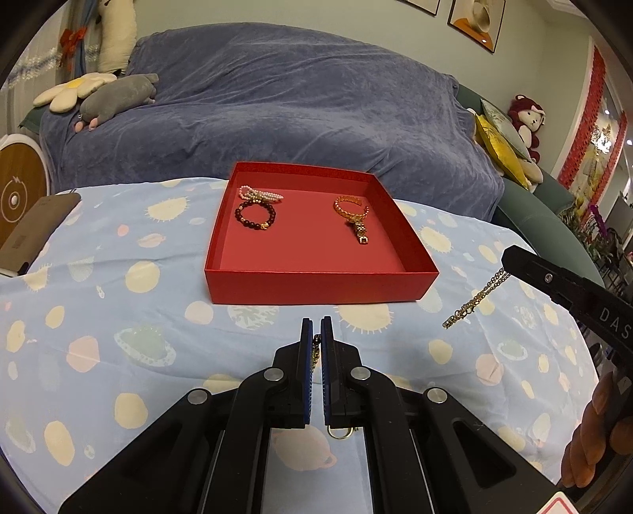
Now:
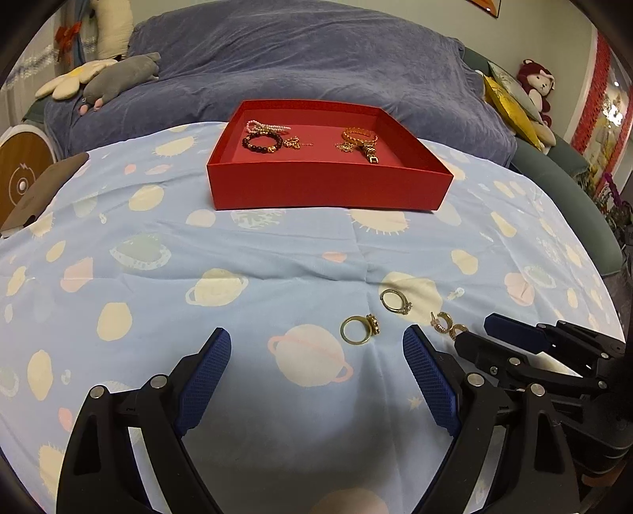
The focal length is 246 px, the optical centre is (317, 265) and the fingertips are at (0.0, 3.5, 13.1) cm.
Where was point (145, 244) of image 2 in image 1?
[149, 337]
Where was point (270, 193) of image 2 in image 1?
[264, 294]
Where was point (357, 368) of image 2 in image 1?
[340, 458]
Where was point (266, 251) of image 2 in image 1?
[262, 356]
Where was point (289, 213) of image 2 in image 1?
[282, 312]
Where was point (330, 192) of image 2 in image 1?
[320, 293]
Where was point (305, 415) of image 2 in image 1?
[297, 493]
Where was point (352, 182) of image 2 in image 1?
[341, 286]
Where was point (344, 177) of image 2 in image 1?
[334, 283]
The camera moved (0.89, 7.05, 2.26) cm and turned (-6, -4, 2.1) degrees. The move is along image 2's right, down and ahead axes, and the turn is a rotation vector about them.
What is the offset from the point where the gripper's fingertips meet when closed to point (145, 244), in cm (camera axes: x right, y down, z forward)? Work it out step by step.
Same point in image 1: (149, 337)
Lens distortion: too large to triangulate
Depth: about 17.7 cm
Right of the camera: about -15.2 cm
Down from the camera: about -1.9 cm
Offset = (right, down, depth) - fingertips = (-15.2, -1.9, 17.7) - (0.0, 3.5, 13.1) = (-15.2, -5.4, 4.6) cm
Would the fingertips close on that exact spot? no
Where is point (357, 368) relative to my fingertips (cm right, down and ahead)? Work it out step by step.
Same point in image 1: (340, 458)
Lens distortion: too large to triangulate
Depth: about 14.1 cm
Right of the camera: about 2.4 cm
Down from the camera: about 6.3 cm
Offset = (right, down, depth) - fingertips = (2.4, 6.3, 14.1) - (0.0, 3.5, 13.1) = (2.4, 2.8, 1.0) cm
Would the fingertips close on that exact spot? no
